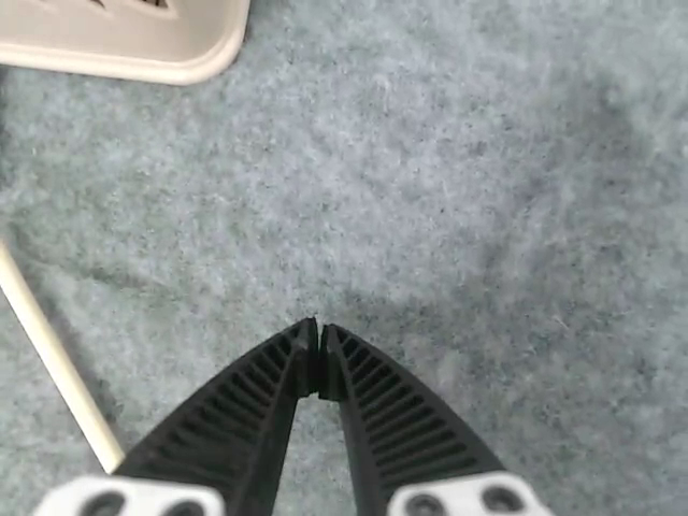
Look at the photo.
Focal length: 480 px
What is the Euclidean distance between pixel (452,380) and pixel (573,160)? [centimeters]
Answer:
The vector from pixel (452,380) to pixel (573,160) has a length of 7.6 cm.
Let me know whether pixel (166,30) is farther from the camera than 8 cm.
Answer:
yes
What distance is pixel (52,460) from the camera at? [centimeters]
Answer:
In this image, the depth of pixel (52,460) is roughly 13.5 cm.
Based on this photo, what's the distance between pixel (563,370) and pixel (166,30)? [centimeters]
Answer:
Pixel (166,30) lies at a distance from pixel (563,370) of about 14.5 cm.
Say the depth of pixel (32,424). [centimeters]
Answer:
Measured from the camera, pixel (32,424) is 13.6 cm away.
